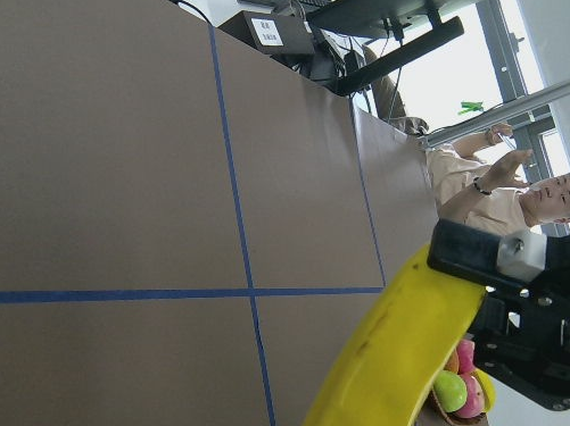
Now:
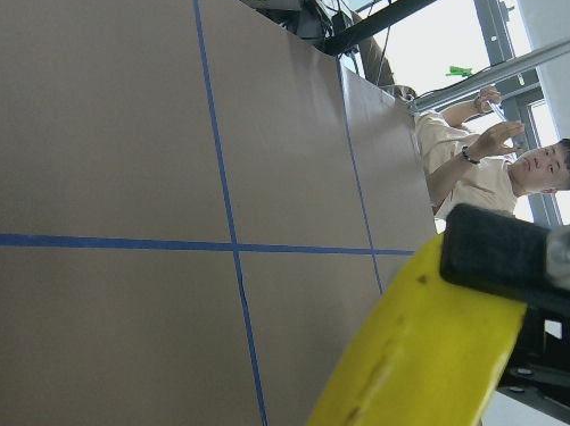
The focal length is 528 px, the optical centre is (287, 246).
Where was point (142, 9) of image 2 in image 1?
[164, 65]
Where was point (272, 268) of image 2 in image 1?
[287, 311]
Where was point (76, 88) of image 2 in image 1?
[102, 145]
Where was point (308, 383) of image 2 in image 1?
hidden
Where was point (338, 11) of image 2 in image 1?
[350, 50]
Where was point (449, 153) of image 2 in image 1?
[461, 185]
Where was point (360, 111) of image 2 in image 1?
[372, 150]
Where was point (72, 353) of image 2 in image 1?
[96, 405]
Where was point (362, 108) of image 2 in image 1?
[374, 147]
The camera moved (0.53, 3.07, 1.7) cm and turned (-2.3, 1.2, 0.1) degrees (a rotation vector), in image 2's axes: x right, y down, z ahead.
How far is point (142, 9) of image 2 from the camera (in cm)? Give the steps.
Same point in image 1: (164, 65)
Lens distortion: small
Corrected for the turn = (164, 65) rotated by (2.3, -1.2, -0.1) degrees = (150, 40)
Parallax in y = 40 - 9 = 31 px
Pixels from centre = 40 - 246 = -206 px
Depth = (focal length * move down - pixels from centre * move ahead) / parallax = (528 * 3.07 - (-206) * 1.7) / 31 = (1620.96 - (-350.2)) / 31 = 1971.16 / 31 = 63.6 cm
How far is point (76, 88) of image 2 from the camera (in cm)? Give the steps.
Same point in image 1: (102, 145)
Lens distortion: small
Corrected for the turn = (102, 145) rotated by (2.3, -1.2, -0.1) degrees = (88, 122)
Parallax in y = 122 - 88 = 34 px
Pixels from centre = 122 - 246 = -124 px
Depth = (focal length * move down - pixels from centre * move ahead) / parallax = (528 * 3.07 - (-124) * 1.7) / 34 = (1620.96 - (-210.8)) / 34 = 1831.76 / 34 = 53.9 cm
